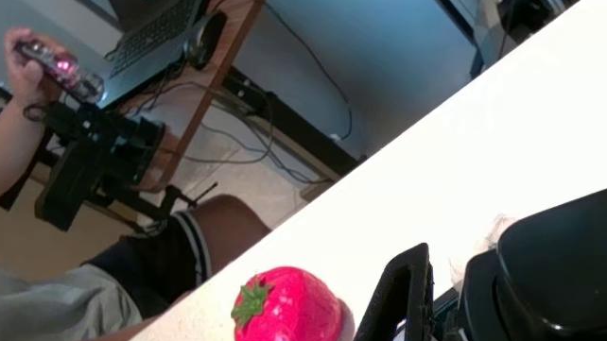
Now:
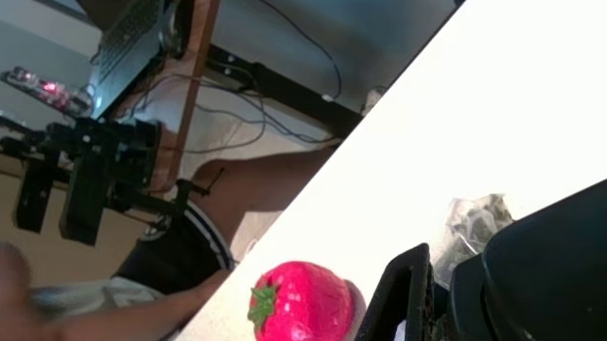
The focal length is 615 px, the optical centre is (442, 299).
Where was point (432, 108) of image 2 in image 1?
[460, 145]
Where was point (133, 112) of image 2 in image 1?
[139, 111]
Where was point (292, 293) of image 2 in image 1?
[284, 296]
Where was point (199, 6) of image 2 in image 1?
[231, 25]
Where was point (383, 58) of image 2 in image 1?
[390, 117]
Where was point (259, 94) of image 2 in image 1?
[266, 122]
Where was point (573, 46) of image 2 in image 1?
out of view
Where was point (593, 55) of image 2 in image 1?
out of view
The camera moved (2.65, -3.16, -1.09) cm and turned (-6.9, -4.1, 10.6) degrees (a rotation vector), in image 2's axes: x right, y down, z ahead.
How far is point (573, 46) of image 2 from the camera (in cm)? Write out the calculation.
Same point in image 1: out of view, so can't triangulate
Depth ≈ 37.8 cm
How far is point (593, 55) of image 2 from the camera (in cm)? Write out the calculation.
Same point in image 1: out of view, so can't triangulate
Depth ≈ 36.8 cm
